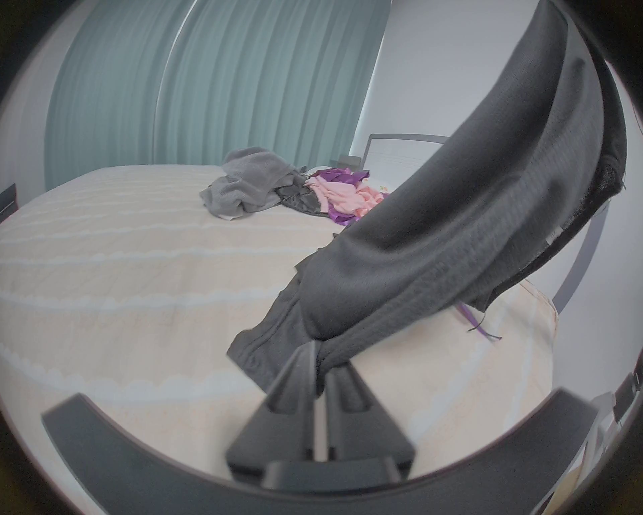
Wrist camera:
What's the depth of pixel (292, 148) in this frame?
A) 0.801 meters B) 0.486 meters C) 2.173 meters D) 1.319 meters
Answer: D
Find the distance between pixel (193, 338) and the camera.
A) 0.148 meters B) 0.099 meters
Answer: B
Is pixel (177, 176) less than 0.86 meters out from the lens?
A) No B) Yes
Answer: B
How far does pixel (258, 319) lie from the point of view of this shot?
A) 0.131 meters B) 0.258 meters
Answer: A
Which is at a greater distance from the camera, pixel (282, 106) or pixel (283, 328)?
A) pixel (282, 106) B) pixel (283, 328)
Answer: A
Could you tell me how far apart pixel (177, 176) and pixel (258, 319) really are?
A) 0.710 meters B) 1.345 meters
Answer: A
